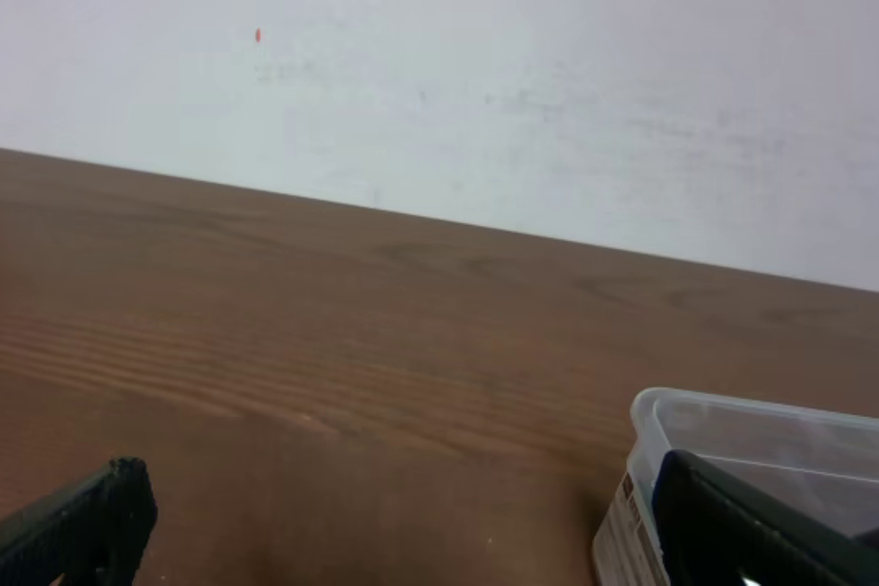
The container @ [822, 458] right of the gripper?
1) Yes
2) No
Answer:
1
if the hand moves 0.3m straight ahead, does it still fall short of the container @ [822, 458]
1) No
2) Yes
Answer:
1
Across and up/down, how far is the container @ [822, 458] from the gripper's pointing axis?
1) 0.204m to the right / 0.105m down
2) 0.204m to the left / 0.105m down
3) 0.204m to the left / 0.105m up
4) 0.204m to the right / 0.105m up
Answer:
1
